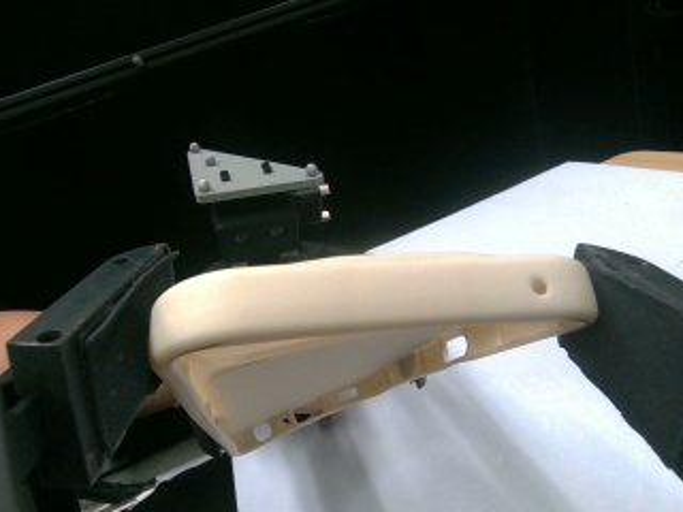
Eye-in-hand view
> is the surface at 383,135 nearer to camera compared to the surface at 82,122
no
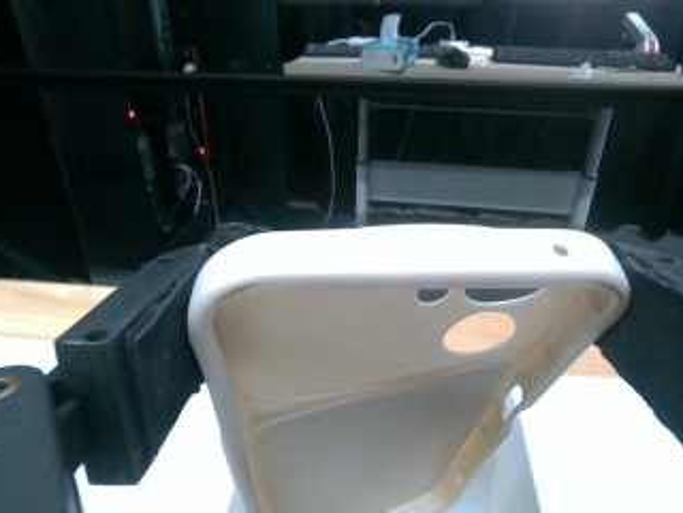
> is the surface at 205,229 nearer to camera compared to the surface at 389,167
no
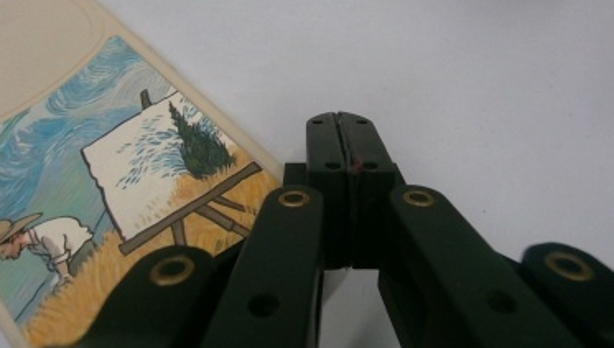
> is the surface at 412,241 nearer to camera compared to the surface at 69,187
yes
